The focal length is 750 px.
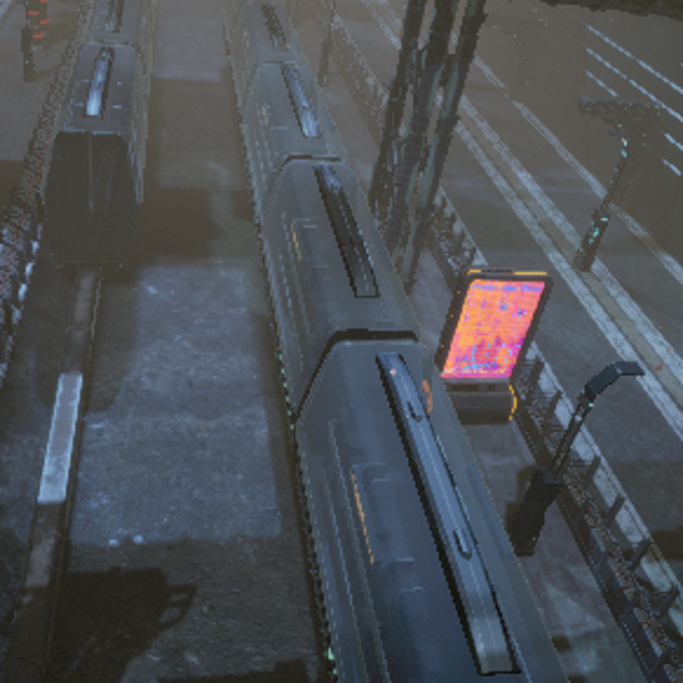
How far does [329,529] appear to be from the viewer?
16312mm

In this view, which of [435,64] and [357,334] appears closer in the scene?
[357,334]

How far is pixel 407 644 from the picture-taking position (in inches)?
482

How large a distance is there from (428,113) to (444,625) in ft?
46.3

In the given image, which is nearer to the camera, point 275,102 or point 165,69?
point 275,102

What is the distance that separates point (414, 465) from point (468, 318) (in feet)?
42.2

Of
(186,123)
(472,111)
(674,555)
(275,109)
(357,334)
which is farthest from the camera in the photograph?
(472,111)

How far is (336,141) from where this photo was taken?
34.9 metres

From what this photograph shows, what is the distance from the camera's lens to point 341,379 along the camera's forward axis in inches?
645

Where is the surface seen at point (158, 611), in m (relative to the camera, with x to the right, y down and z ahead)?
(-4.01, 5.73, 17.07)

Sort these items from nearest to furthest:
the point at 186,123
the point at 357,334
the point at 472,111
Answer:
the point at 357,334 → the point at 186,123 → the point at 472,111

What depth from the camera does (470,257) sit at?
26968 mm

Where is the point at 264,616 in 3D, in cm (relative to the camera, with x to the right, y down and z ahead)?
(-174, 593, 1743)

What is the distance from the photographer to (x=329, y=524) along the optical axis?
646 inches

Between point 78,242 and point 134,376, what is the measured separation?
5019mm

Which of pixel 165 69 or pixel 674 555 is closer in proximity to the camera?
pixel 674 555

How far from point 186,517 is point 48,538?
3.29m

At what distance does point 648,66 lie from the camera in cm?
3216

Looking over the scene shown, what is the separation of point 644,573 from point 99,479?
44.0 ft

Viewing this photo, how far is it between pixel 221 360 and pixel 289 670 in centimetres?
968

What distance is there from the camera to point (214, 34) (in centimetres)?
4779

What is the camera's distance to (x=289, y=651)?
16932 millimetres

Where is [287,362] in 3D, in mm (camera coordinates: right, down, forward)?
(-1374, 424, 18939)
